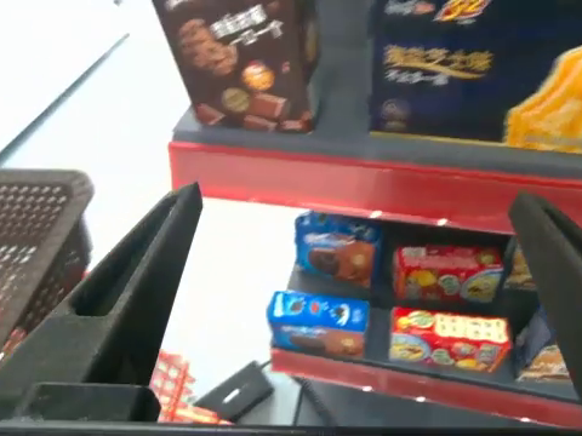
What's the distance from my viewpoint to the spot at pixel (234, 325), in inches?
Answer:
47.4 inches
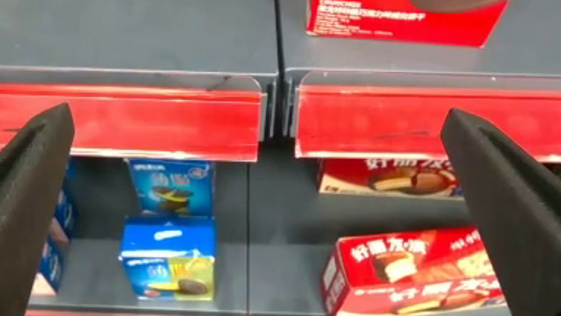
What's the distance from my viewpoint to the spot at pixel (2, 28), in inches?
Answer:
10.1 inches
